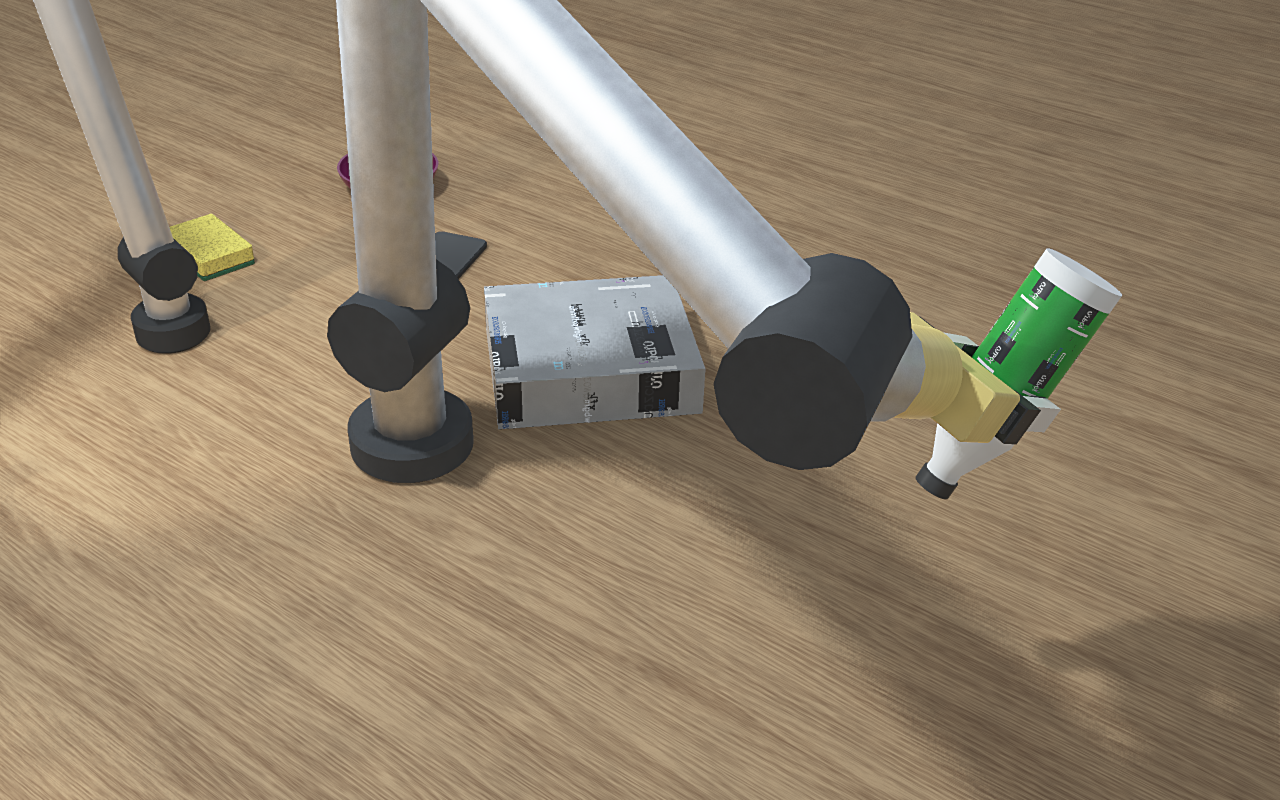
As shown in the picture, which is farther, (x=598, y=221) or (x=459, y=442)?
(x=598, y=221)

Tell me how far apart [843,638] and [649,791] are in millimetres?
227

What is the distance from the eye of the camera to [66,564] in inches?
45.08

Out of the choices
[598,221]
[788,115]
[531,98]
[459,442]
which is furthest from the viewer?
[788,115]

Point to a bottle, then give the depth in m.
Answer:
(1028,353), 0.935 m

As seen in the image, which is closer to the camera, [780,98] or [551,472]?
[551,472]

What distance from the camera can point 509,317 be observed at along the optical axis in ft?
4.53

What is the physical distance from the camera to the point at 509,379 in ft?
4.23

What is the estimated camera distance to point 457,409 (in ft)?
4.21

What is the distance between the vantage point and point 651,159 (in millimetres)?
804

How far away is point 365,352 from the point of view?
1173mm

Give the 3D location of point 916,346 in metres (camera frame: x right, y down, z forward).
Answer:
(0.171, -0.033, 0.805)

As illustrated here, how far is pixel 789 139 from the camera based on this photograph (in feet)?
6.20

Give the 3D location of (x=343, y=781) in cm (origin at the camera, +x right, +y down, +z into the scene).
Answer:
(-22.0, 28.3, 96.7)

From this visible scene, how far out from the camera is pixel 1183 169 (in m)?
1.84

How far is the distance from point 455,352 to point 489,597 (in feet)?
1.25

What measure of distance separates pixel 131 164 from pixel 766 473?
2.288 feet

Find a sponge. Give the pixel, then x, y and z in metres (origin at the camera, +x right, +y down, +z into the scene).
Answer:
[213,246], at (-0.506, -0.182, 1.547)

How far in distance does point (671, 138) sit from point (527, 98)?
0.11 meters
